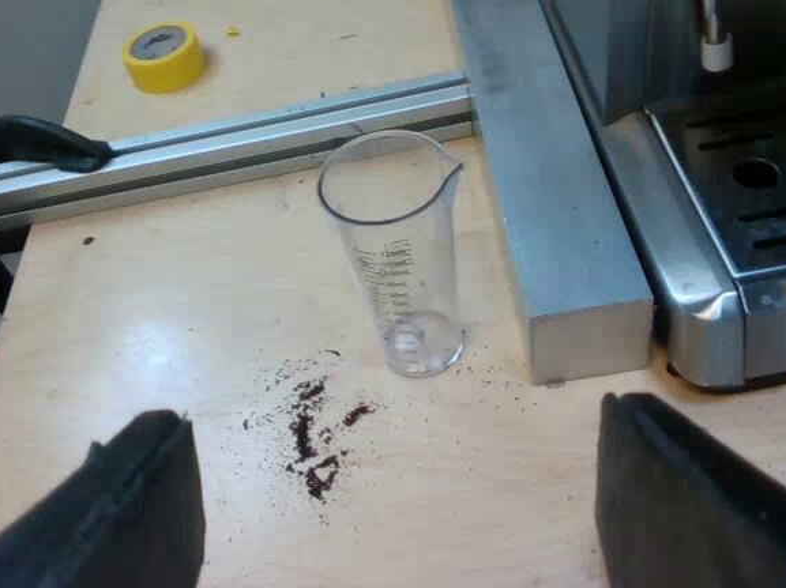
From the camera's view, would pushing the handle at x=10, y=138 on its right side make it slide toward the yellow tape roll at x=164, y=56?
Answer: No.
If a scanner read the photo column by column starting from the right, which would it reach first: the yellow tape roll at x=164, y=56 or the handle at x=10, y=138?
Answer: The yellow tape roll.
